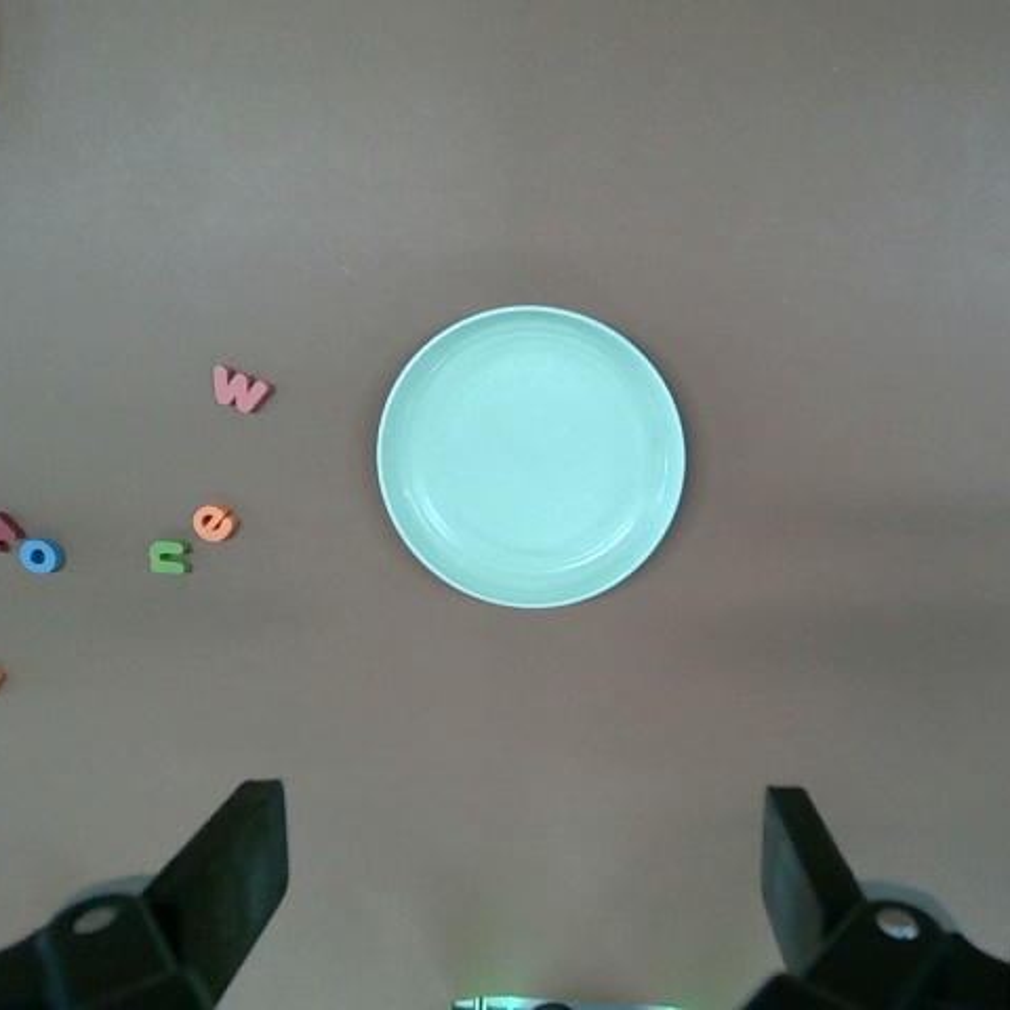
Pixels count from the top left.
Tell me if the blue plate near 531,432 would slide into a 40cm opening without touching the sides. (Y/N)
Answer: Y
